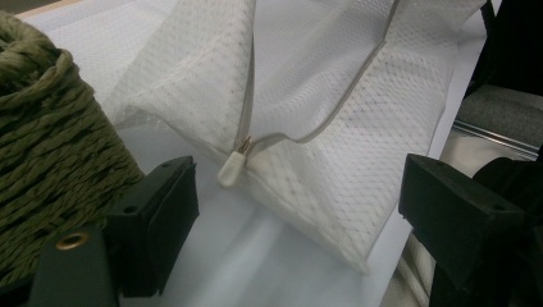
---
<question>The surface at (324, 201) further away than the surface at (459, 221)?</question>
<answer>yes</answer>
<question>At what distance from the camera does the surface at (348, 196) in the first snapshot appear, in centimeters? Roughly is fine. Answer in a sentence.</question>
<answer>It's 19 cm away.</answer>
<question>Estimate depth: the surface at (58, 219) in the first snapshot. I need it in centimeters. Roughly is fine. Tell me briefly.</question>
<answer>Roughly 10 cm from the viewpoint.</answer>
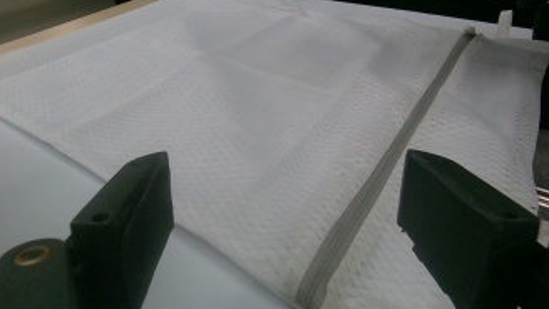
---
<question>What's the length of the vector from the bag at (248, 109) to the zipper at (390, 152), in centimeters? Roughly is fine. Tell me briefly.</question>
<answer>About 12 cm, straight-line.</answer>
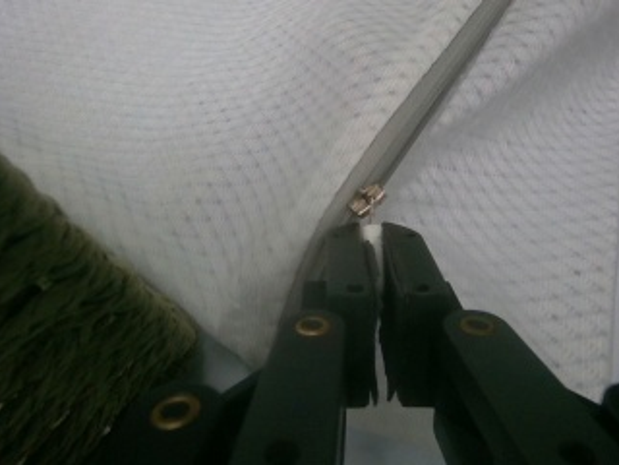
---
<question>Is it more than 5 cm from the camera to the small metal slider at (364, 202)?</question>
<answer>yes</answer>
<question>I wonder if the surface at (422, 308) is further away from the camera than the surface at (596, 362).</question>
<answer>no</answer>
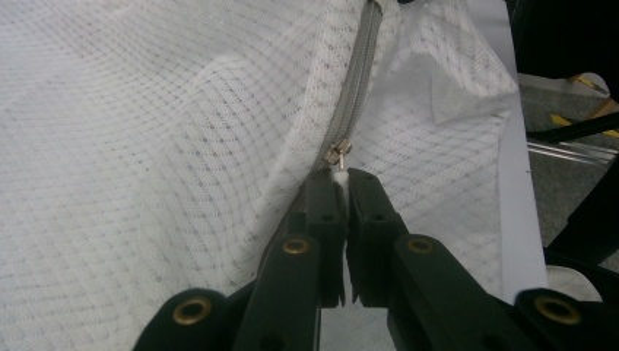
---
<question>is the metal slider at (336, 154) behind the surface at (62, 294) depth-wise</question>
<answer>no</answer>
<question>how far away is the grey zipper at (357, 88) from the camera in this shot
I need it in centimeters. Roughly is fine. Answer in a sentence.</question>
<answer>That's 11 cm.</answer>
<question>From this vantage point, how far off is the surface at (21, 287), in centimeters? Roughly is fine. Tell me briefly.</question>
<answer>About 13 cm from the camera.</answer>
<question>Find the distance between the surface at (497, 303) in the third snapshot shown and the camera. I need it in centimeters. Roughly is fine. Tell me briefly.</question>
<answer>Maybe 12 cm.</answer>
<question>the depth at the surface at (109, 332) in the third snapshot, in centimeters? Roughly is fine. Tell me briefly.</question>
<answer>Estimated at 8 cm.</answer>
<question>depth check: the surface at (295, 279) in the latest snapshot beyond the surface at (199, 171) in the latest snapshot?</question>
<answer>no</answer>
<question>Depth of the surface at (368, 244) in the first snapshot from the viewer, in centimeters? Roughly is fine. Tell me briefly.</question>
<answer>Close to 16 cm.</answer>
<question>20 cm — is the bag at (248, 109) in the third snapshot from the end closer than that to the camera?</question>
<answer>no</answer>
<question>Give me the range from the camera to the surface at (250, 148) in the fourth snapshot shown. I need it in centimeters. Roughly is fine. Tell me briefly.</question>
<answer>About 12 cm from the camera.</answer>
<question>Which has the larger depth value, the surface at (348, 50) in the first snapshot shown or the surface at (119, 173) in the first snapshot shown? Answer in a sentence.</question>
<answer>My answer is the surface at (348, 50) in the first snapshot shown.</answer>
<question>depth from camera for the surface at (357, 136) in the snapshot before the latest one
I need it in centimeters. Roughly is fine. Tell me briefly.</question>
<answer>11 cm, roughly.</answer>
